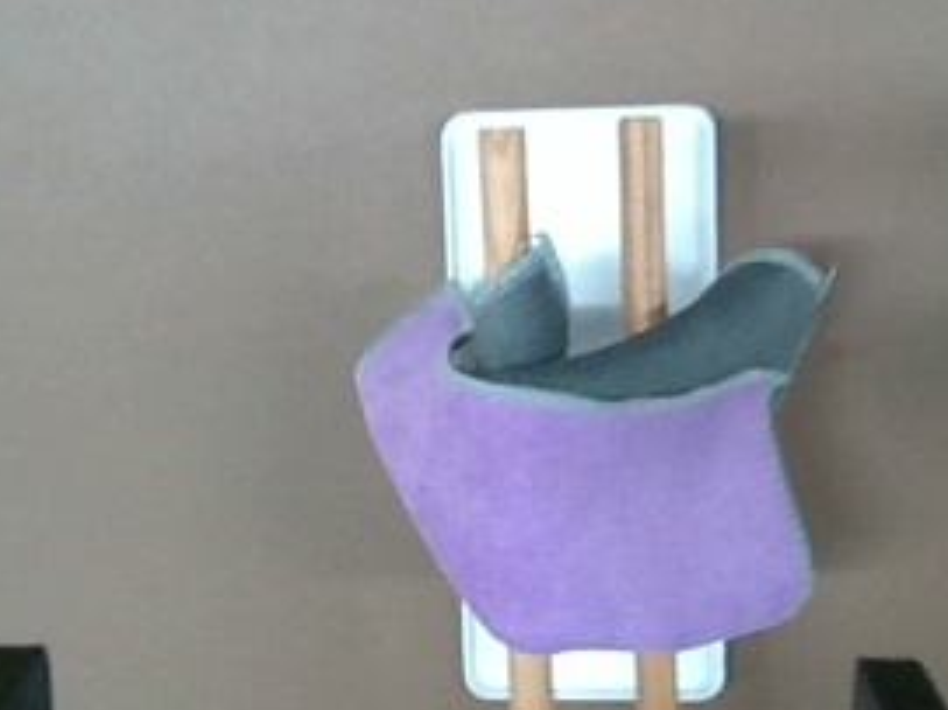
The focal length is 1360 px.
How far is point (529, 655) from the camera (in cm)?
42.6
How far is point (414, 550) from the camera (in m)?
0.561
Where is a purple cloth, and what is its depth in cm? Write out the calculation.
Location: (589, 522)
Edge pixels: (388, 473), (780, 462)
Span in pixels = sqrt((780 - 388)**2 + (473 - 462)**2) = 392 px
Physical span ~ 13.1 cm
Distance from the camera = focal length * physical span / span in pixels = 1360 * 13.1 / 392 = 45.4 cm
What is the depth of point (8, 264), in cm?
56.4
